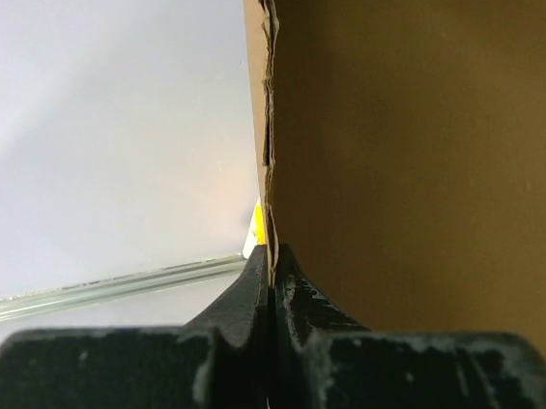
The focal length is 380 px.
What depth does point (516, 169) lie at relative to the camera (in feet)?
0.646

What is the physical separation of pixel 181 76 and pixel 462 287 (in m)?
0.486

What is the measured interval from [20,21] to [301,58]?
0.467 m

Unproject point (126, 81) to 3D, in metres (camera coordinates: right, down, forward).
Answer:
(-0.211, -0.176, 0.539)

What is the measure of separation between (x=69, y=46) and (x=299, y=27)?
0.452 m

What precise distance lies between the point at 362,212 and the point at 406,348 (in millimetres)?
152

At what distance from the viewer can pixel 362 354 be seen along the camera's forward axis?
32mm

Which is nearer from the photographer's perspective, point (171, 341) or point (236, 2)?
point (171, 341)

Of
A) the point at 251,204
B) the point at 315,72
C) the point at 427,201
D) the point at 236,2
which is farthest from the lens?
the point at 251,204

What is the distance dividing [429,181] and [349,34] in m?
0.081

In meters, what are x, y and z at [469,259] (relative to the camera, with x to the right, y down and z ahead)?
(0.105, 0.030, 0.201)

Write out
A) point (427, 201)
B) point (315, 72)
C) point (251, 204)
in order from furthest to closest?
point (251, 204)
point (427, 201)
point (315, 72)

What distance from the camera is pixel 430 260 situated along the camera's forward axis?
194mm

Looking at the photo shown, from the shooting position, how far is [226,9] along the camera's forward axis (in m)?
0.512

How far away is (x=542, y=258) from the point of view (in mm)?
214

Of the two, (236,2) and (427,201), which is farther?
(236,2)

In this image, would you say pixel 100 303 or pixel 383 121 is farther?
pixel 100 303

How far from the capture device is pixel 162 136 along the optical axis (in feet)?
2.004

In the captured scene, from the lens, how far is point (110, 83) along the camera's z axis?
1.753ft

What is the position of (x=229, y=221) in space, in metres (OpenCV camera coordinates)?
(-0.089, 0.036, 0.778)

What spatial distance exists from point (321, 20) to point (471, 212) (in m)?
0.123

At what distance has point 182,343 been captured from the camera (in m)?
0.033

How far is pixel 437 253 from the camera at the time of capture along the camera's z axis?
19.5 cm
